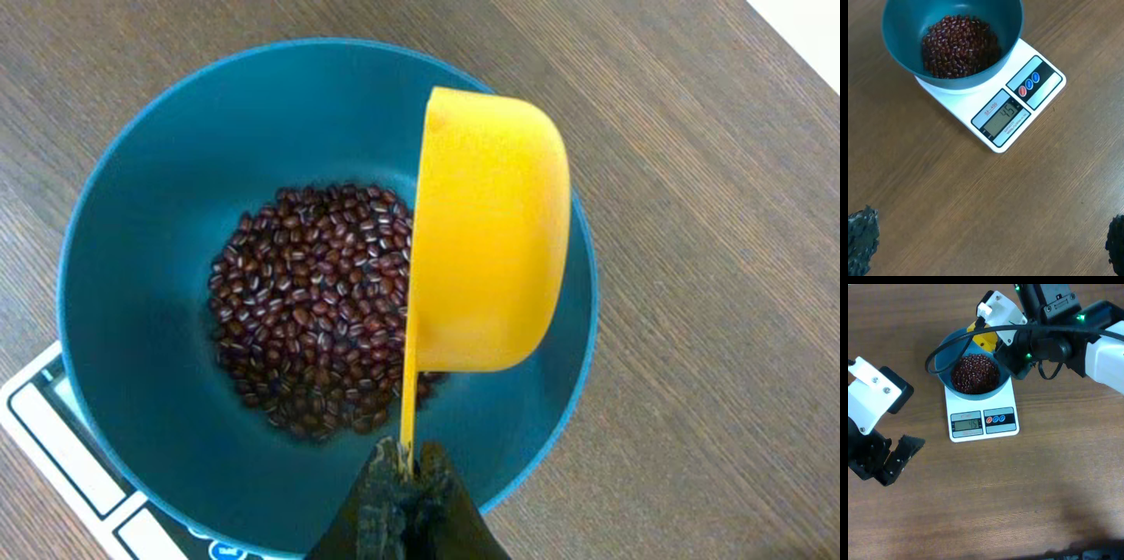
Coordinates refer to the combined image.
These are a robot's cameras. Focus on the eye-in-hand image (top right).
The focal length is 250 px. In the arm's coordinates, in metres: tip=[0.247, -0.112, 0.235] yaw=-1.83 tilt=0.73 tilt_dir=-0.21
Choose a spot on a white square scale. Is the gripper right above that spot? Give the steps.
White square scale: pixel (1012, 111)
Spot straight below the gripper: (1003, 214)
Offset right in the image ≈ 0.012 m
Offset up in the image ≈ 0.139 m
Image right, in the arm's axes = (cos(yaw), sin(yaw)) = (cos(-1.83), sin(-1.83)) = (-0.256, -0.967)
Image up, in the arm's axes = (-sin(yaw), cos(yaw)) = (0.967, -0.256)
Move = offset right × image right + offset up × image up = 0.012 × (-0.256, -0.967) + 0.139 × (0.967, -0.256) = (0.131, -0.047) m
Target = tip + move = (0.247, -0.112) + (0.131, -0.047) = (0.378, -0.159) m
Distance to move = √(0.131² + (-0.047)²) = 0.139 m
Lined up (within 0.02 m)? 0.139 ≥ 0.02, so no
